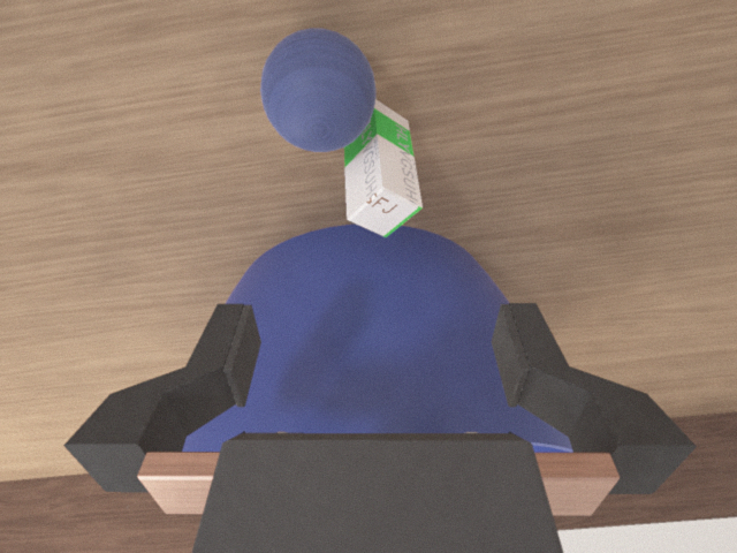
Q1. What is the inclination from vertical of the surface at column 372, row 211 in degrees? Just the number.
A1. 90

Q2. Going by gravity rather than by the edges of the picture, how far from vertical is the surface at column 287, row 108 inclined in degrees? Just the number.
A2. 55

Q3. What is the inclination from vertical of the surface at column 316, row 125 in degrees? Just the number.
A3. 83

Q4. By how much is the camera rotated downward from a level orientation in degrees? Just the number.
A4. 33

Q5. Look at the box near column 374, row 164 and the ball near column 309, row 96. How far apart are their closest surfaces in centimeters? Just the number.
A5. 0.6

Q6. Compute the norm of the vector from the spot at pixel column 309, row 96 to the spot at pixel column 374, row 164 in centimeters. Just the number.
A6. 3.5

